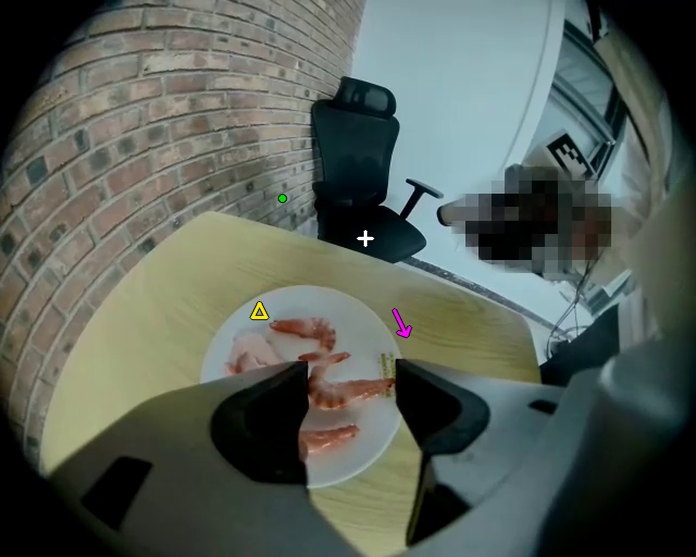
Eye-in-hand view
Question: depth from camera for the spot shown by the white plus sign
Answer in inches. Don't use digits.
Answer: thirty inches

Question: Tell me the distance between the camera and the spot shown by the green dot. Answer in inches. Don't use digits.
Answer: twenty-seven inches

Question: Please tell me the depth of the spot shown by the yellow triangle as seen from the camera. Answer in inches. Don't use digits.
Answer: five inches

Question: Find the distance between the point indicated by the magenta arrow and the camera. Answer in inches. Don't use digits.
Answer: six inches

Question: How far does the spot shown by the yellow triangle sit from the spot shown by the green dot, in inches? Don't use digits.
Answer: twenty-nine inches

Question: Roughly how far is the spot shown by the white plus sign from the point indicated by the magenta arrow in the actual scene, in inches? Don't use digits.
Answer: twenty-six inches

